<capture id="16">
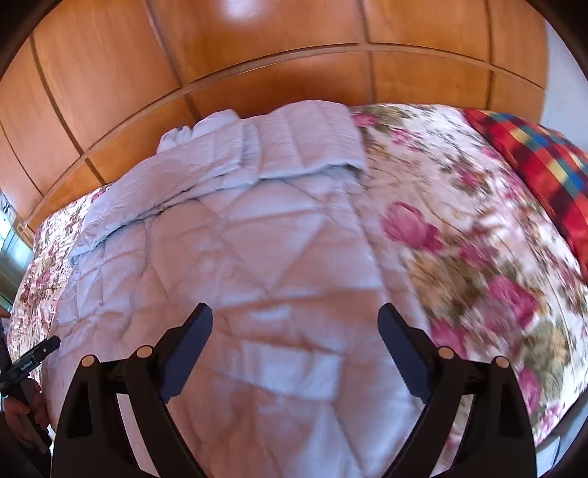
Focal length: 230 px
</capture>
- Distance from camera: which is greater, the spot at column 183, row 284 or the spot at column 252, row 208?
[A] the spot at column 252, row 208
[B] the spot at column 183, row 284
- A
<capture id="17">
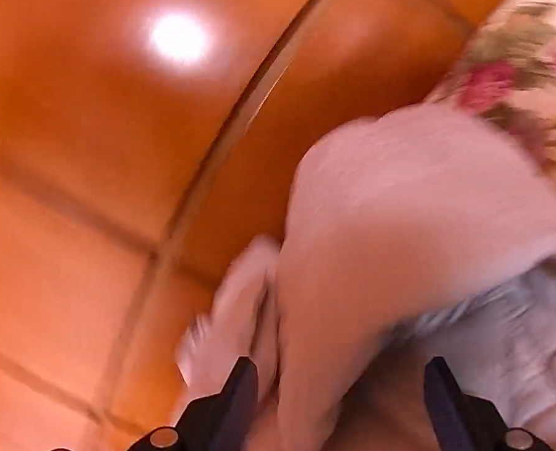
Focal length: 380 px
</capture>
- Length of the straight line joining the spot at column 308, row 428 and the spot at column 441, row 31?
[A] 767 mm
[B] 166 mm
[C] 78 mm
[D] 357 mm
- D
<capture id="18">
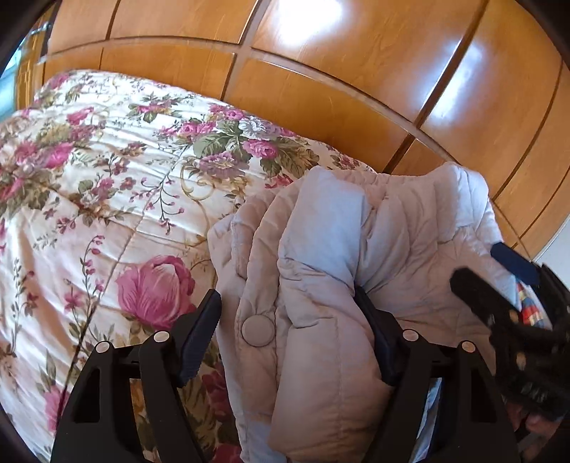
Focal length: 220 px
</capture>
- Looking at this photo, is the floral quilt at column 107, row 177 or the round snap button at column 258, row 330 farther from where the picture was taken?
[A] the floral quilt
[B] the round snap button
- A
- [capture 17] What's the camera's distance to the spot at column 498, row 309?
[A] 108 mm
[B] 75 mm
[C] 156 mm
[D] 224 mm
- A
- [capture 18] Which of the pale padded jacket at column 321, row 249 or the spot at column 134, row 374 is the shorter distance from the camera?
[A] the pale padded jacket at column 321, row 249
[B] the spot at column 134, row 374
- B
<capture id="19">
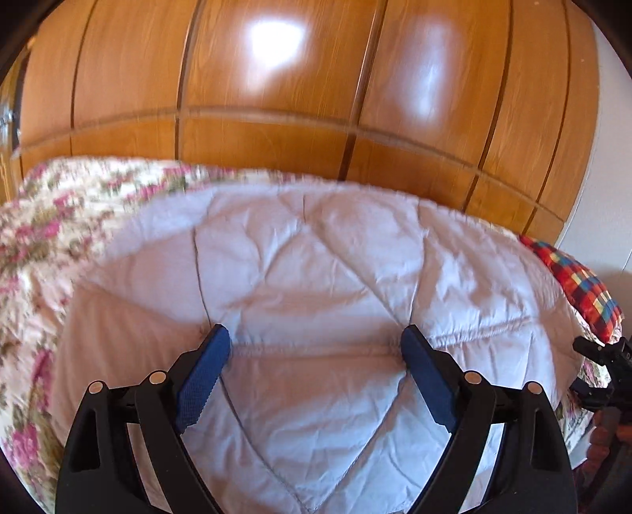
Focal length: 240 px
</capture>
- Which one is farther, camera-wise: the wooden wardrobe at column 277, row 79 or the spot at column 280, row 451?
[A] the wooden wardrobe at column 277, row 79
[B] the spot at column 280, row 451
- A
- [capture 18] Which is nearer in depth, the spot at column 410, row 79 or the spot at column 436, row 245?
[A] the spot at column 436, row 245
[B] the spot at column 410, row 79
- A
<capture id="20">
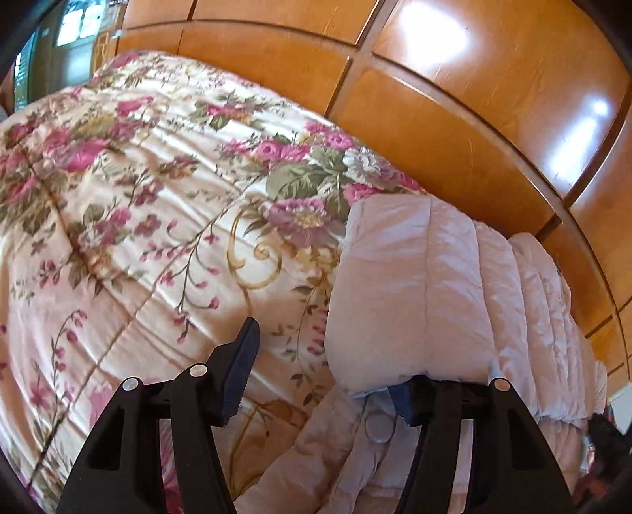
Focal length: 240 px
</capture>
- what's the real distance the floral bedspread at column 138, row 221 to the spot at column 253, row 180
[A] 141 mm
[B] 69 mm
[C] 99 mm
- C
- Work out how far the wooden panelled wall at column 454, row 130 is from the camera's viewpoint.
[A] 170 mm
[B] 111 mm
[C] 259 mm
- C
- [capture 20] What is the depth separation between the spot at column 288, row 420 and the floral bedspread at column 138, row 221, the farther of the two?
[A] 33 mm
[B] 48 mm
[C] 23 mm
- A
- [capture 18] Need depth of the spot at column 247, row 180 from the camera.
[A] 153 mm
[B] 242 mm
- B
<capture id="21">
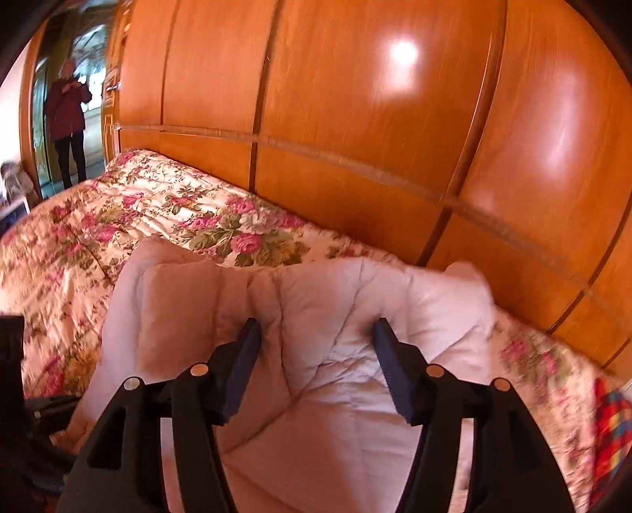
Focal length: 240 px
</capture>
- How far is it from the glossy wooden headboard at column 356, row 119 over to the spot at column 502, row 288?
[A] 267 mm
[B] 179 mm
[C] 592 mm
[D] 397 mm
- D
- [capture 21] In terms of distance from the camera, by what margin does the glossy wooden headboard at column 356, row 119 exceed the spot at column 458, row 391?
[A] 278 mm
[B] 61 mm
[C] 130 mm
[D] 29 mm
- A
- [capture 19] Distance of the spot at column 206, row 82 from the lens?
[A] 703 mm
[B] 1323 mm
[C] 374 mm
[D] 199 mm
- C
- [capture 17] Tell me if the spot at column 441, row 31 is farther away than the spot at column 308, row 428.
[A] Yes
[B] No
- A
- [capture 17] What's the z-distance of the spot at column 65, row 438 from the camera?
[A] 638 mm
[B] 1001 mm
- A
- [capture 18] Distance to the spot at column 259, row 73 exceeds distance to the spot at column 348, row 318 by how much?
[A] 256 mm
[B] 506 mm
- A
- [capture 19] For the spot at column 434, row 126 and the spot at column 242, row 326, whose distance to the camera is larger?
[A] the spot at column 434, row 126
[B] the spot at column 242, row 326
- A
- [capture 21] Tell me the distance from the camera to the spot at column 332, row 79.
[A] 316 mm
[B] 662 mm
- A
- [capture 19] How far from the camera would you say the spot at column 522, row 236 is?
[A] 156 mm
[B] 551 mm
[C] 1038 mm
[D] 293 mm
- B
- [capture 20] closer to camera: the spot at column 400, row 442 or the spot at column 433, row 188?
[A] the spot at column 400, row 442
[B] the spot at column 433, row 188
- A
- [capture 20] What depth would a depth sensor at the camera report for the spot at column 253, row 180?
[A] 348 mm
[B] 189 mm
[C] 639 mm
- B
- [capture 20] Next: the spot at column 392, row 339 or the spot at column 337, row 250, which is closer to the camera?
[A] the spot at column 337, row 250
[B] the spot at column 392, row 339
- B
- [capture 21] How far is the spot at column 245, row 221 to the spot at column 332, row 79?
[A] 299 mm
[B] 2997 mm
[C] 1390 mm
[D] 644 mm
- A
